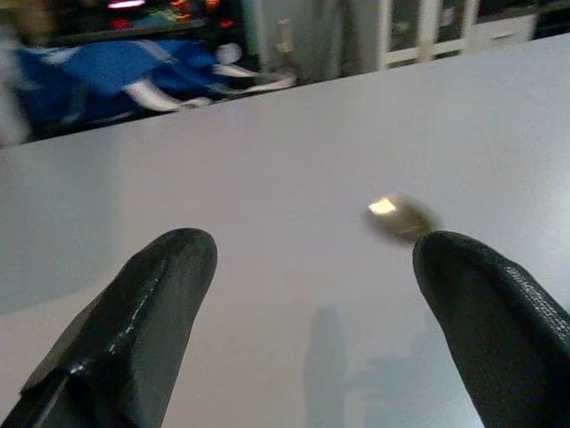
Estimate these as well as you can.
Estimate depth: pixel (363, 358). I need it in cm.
It's 19 cm away.
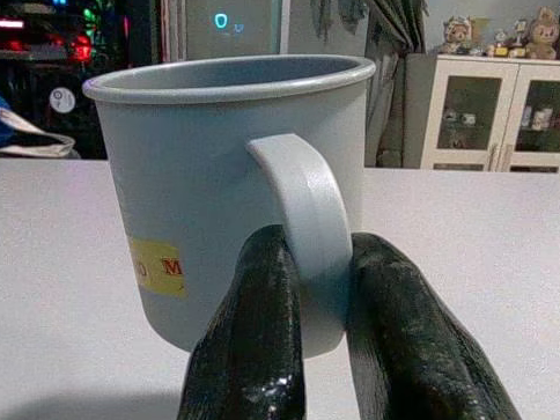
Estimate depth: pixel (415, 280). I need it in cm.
It's 7 cm away.
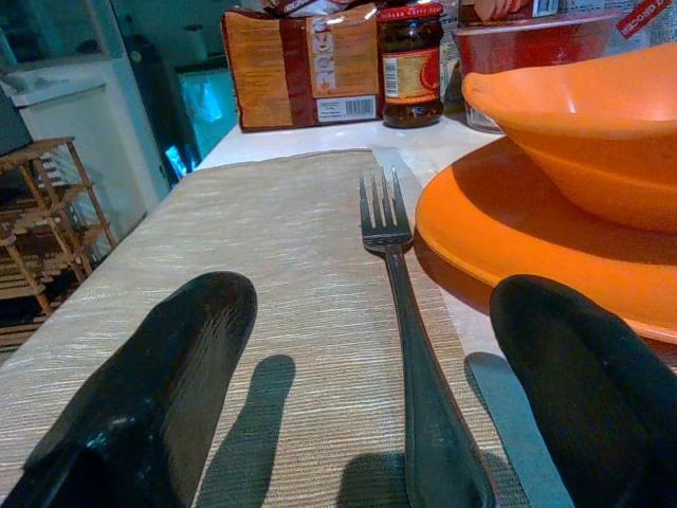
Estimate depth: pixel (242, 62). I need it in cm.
It's 44 cm away.
